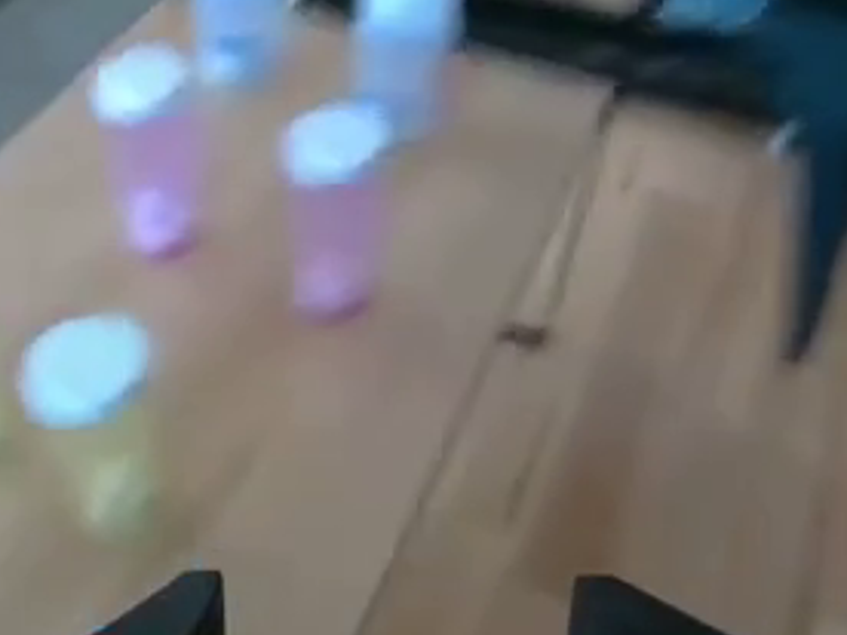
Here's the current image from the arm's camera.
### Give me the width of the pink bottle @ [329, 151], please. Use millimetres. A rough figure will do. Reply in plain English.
The pink bottle @ [329, 151]: about 27 mm.

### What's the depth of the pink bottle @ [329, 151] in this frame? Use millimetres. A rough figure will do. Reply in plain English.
Around 270 mm.

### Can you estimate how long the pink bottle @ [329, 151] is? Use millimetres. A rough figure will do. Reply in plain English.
I'd guess 65 mm.

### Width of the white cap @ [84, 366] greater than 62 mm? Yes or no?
No

